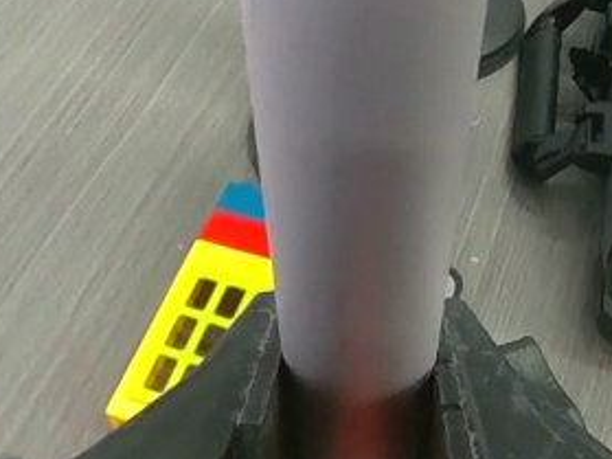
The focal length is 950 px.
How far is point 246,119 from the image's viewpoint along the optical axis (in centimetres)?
55.2

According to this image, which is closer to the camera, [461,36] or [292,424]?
[461,36]

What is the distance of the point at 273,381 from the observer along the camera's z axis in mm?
115

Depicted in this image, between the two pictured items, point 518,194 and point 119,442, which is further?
point 518,194

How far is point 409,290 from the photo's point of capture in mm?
94

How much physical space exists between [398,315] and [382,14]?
0.131ft

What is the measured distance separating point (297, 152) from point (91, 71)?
0.525m

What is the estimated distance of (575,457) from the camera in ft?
0.274

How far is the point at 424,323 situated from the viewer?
0.334 feet

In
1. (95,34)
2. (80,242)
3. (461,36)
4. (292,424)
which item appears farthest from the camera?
(95,34)

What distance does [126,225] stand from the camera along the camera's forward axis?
0.511m

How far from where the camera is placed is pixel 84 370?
461 millimetres

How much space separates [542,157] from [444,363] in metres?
0.400

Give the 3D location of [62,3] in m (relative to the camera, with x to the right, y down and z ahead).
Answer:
(-0.156, -0.146, 0.617)

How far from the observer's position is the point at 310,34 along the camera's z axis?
0.223 feet

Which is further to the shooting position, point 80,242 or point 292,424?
point 80,242

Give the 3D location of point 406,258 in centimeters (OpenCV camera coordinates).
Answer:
(1.0, 0.3, 8.9)

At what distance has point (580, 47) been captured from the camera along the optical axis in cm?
54.4

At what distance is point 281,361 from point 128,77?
48.1 centimetres

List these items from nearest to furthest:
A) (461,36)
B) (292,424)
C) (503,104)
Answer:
(461,36) → (292,424) → (503,104)

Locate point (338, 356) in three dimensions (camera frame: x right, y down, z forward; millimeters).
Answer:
(4, 14, 103)

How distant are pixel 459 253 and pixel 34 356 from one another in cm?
21.7

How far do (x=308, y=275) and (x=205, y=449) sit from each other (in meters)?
0.019
